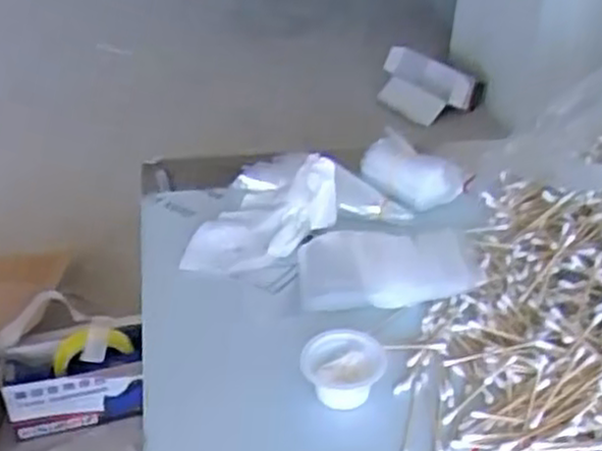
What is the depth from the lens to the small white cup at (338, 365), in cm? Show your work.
Opposite edges: (299, 366), (387, 366)
Real size parallel to the image plane ≈ 5.7 cm
Size in the image = 387 - 299 = 88 px
Focal length ≈ 770 px
Depth = focal length × real size / size in the image = 770 × 5.7 / 88 = 49.9 cm
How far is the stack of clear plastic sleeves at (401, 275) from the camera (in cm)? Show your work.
Opposite edges: (297, 277), (480, 270)
Real size parallel to the image plane ≈ 14.1 cm
Size in the image = √((480 - 297)² + (277 - 270)²) = 183 px
Depth = focal length × real size / size in the image = 770 × 14.1 / 183 = 59.3 cm
